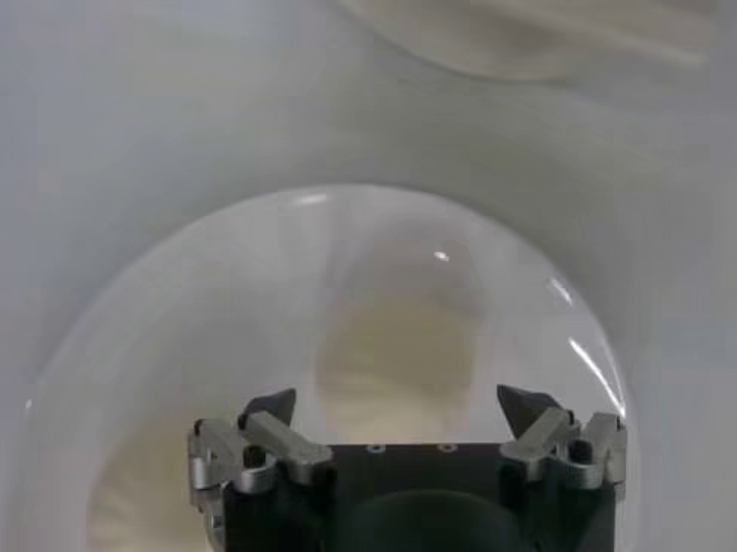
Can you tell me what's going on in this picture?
A robot gripper hovers over a shiny white dish holding two pale, rounded items that look like buns, with part of another pale object at the top.
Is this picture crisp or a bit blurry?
A bit blurry
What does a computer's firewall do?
Filters network traffic
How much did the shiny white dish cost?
Can't tell from the photo
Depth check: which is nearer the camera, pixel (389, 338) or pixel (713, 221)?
pixel (389, 338)
